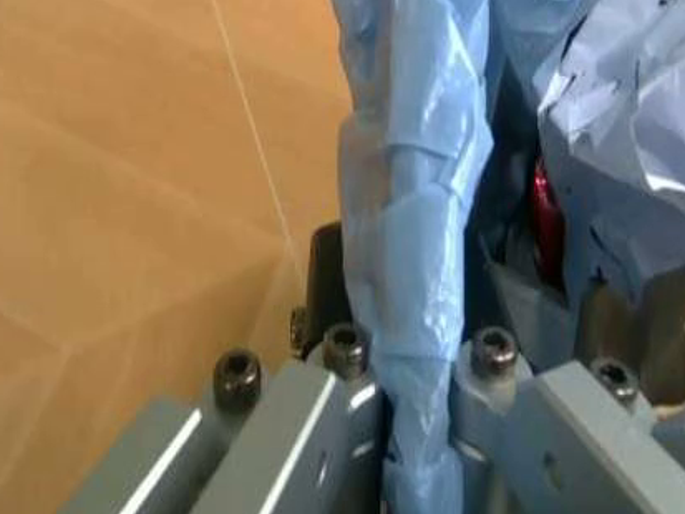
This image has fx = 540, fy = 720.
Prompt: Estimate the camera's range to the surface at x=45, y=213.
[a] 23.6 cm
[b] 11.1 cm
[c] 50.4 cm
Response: c

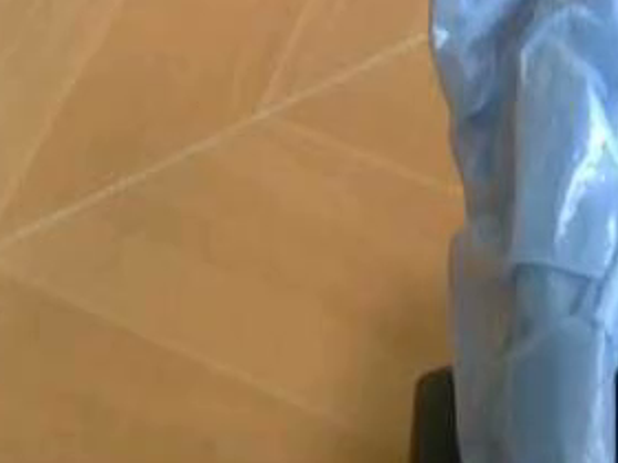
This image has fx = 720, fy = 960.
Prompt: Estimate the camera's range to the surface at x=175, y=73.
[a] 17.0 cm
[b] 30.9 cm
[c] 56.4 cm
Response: c

